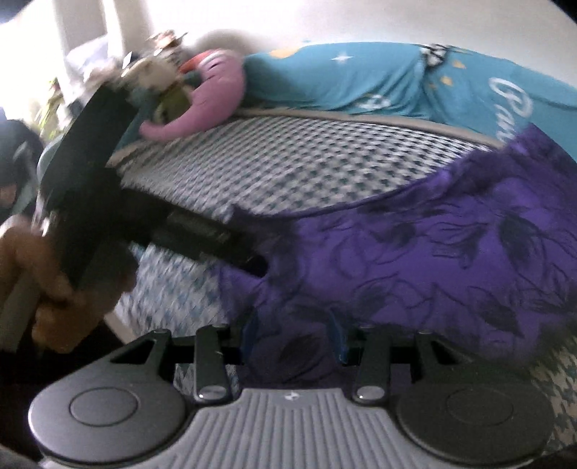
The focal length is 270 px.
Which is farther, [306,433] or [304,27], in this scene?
[304,27]

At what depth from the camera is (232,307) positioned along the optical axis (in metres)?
0.221

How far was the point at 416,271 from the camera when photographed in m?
0.200

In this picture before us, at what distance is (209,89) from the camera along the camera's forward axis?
54.1 cm

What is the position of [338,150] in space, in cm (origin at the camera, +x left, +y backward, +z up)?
(-7.4, -40.2, 15.7)

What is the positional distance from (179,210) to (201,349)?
92mm

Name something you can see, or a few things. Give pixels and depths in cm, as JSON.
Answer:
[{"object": "garment", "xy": [433, 253], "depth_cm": 20.2}, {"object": "pink plush toy", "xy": [213, 97], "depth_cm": 53.8}, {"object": "teal printed blanket", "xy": [361, 79], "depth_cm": 46.1}]

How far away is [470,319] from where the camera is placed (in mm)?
163

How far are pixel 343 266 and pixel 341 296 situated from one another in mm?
33

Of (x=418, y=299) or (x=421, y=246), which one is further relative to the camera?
(x=421, y=246)

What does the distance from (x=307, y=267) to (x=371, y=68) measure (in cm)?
45.8

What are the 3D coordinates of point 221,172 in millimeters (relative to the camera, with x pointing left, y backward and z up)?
(119, -435, 132)

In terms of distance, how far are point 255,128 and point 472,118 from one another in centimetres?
44.5

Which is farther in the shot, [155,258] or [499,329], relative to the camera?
[155,258]

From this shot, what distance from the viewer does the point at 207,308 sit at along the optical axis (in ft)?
0.744

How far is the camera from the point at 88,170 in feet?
0.407

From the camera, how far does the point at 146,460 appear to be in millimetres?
32

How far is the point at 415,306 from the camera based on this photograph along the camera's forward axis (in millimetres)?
181
